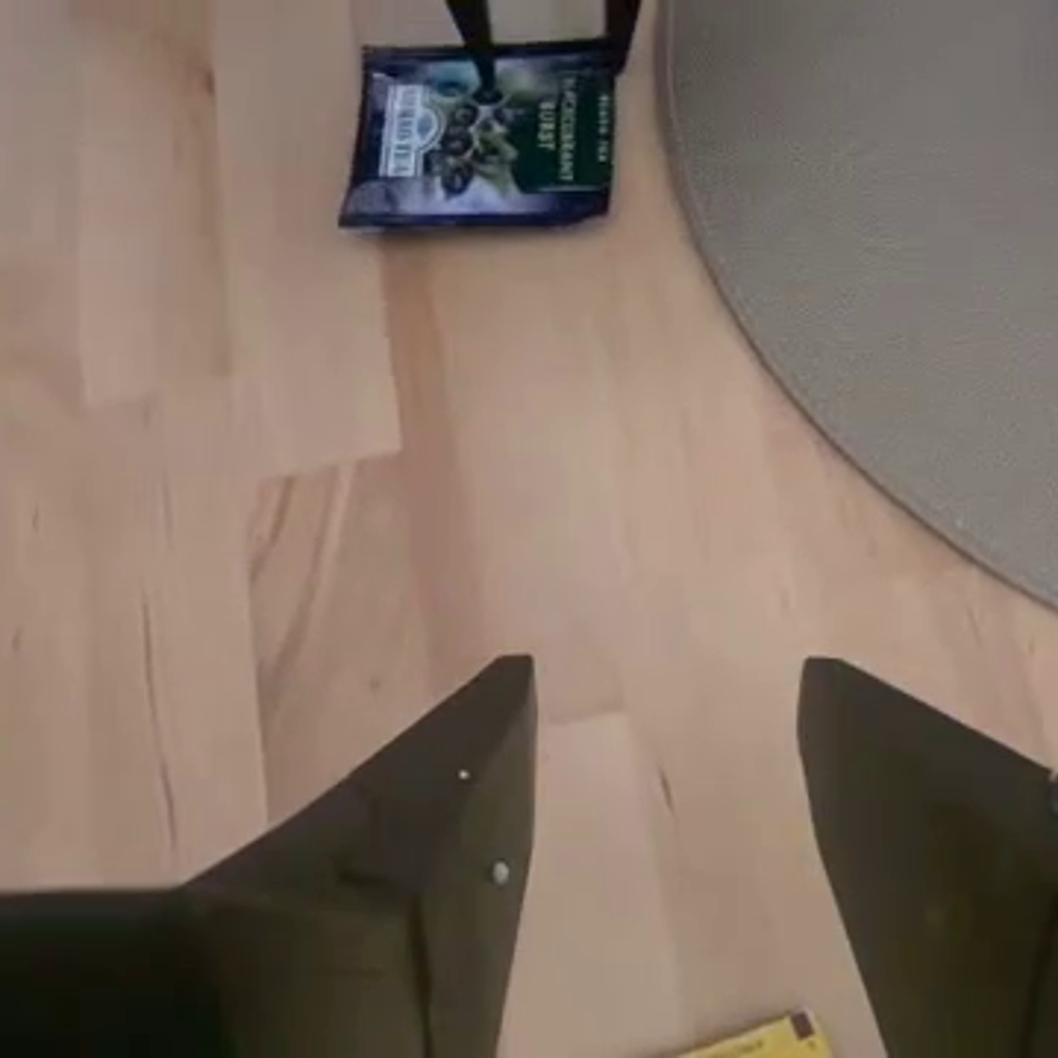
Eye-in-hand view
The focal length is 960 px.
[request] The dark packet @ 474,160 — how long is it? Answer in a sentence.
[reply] I'd put the dark packet @ 474,160 at 3 in.
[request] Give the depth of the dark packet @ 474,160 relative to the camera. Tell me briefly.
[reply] Maybe 11 in.
